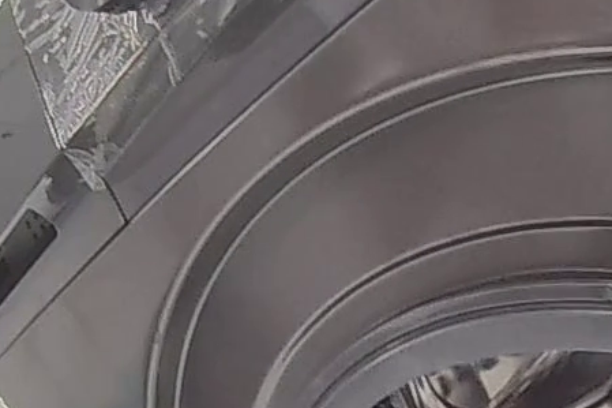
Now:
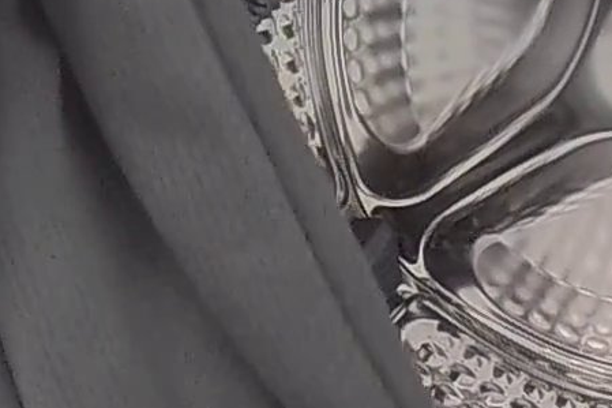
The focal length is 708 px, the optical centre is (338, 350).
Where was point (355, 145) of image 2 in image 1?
out of view
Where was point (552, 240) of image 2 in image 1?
out of view
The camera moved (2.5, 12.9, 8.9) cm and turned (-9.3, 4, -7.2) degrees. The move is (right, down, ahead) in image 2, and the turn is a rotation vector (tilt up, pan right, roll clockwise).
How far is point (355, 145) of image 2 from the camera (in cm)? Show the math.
Match in image 1: out of view, so can't triangulate
Depth by eye ≈ 55.5 cm
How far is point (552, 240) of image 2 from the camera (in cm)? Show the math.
Match in image 1: out of view, so can't triangulate
Depth by eye ≈ 50.9 cm
